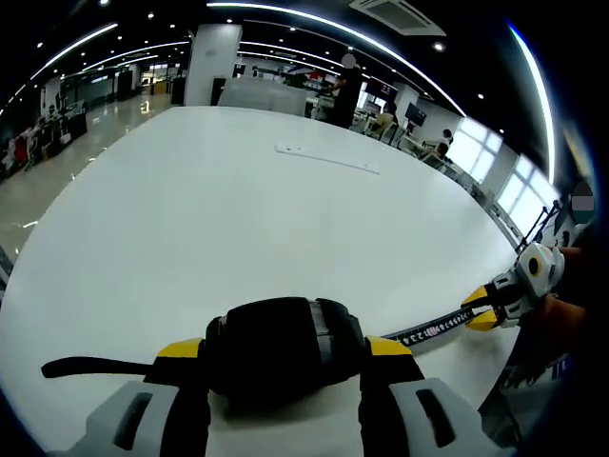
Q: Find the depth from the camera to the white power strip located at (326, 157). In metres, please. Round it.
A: That's 0.48 m.
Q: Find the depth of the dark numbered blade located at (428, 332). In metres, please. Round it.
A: That's 0.17 m.
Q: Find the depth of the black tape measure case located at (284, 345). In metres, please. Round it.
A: That's 0.08 m.
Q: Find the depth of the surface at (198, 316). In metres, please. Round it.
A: That's 0.14 m.
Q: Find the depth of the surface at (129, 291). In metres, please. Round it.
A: That's 0.13 m.
